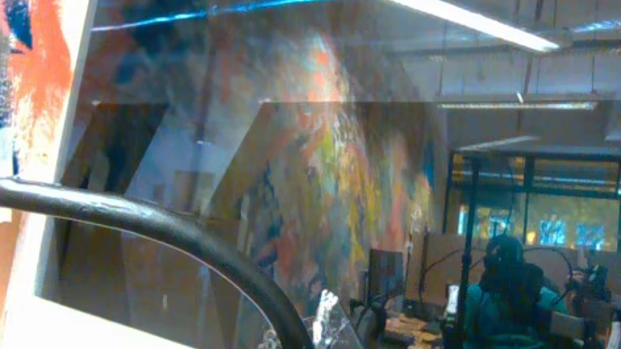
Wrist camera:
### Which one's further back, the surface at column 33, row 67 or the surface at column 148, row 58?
surface at column 148, row 58

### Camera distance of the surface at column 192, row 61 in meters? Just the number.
1.219

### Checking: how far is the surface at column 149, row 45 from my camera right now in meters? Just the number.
1.133

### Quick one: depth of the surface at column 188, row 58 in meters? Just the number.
1.210

